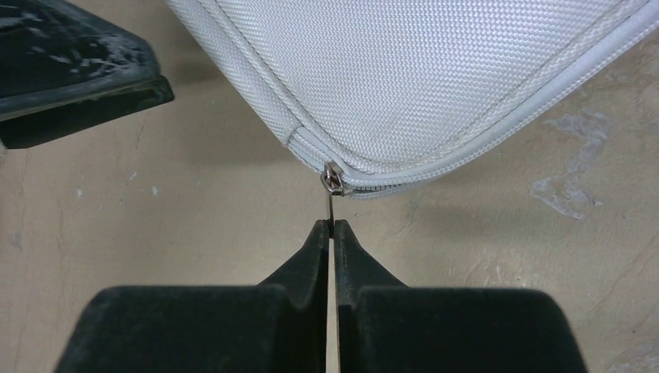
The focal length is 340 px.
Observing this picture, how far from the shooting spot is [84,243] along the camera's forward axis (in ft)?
0.886

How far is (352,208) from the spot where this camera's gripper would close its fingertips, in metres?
0.068

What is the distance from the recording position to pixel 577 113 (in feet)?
0.598

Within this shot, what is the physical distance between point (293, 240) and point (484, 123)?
152 millimetres

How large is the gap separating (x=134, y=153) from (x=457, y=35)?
0.778 feet

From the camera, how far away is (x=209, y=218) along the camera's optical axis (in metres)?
0.241

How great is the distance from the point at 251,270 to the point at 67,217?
0.166 meters

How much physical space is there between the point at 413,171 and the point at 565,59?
0.056 meters

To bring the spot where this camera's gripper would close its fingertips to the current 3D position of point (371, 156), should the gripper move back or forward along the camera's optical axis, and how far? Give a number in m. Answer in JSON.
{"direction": "back", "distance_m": 0.025}

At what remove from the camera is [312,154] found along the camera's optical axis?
131mm

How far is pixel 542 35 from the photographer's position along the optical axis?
0.102 meters

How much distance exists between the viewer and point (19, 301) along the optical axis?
29.3 centimetres

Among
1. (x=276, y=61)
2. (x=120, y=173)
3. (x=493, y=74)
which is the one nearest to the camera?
(x=493, y=74)

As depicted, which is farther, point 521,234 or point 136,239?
point 136,239

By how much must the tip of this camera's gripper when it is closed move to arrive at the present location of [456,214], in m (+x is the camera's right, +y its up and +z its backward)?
(0.074, 0.002, -0.053)

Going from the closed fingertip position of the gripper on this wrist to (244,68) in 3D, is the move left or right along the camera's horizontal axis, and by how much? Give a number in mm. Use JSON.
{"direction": "left", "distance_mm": 34}

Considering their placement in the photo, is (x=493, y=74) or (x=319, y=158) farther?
(x=319, y=158)

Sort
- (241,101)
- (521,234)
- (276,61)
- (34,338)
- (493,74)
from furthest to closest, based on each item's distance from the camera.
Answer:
1. (34,338)
2. (241,101)
3. (521,234)
4. (276,61)
5. (493,74)

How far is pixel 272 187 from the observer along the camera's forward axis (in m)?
0.228

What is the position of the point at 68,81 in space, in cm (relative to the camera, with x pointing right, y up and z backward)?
(-8.1, 3.3, -10.1)

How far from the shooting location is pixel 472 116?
4.37 inches

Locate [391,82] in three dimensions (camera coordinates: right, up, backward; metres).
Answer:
(0.019, 0.038, -0.118)

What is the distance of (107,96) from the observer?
0.537 ft

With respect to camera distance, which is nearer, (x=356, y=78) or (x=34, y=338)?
(x=356, y=78)

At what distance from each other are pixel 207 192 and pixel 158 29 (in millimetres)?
119

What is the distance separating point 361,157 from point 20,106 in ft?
0.345

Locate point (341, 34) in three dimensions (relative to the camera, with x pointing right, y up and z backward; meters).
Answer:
(0.002, 0.057, -0.121)
